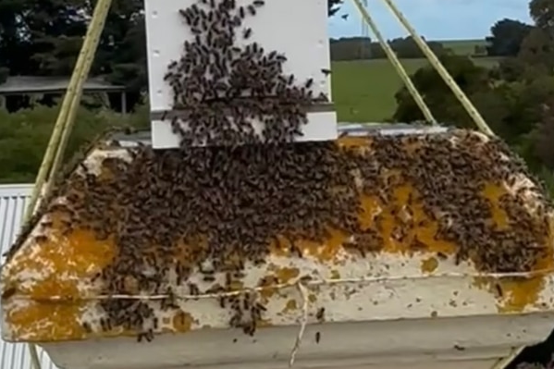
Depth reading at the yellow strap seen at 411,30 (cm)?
Estimated at 231 centimeters.
